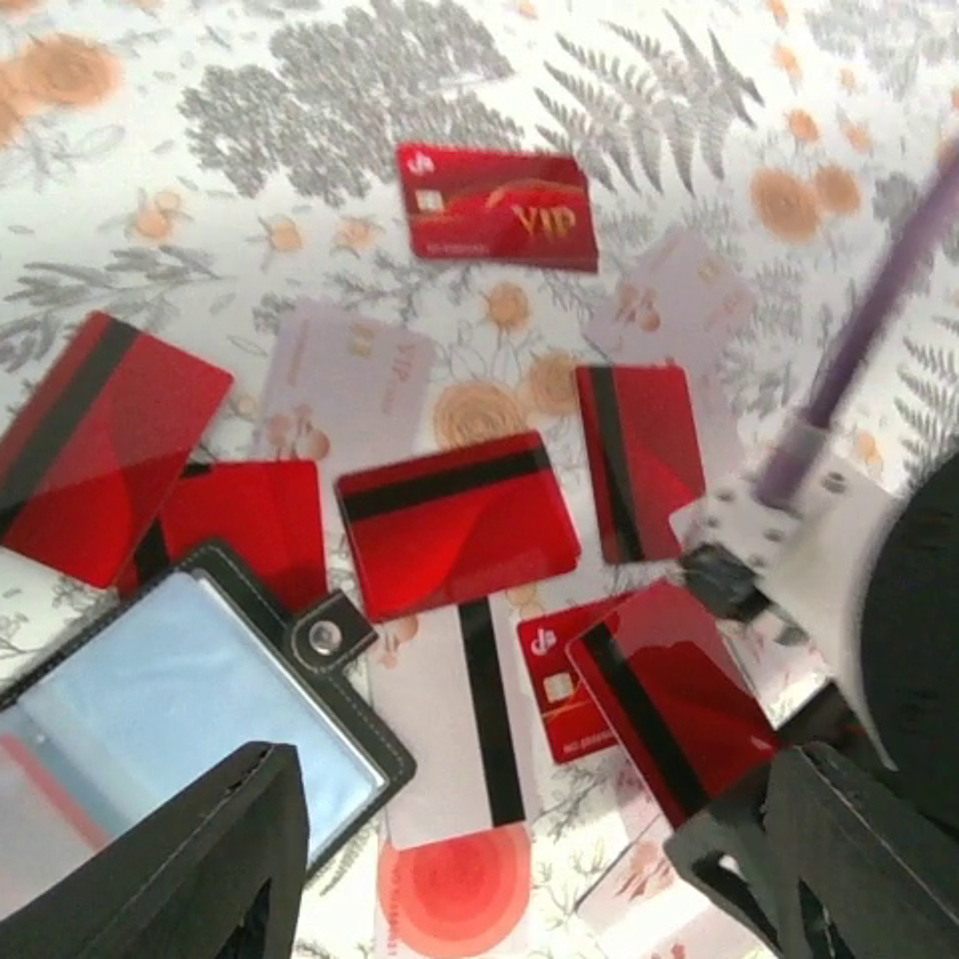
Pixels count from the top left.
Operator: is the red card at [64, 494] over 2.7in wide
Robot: nope
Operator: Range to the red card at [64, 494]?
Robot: about 27.7cm
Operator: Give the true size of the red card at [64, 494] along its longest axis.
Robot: about 8.4cm
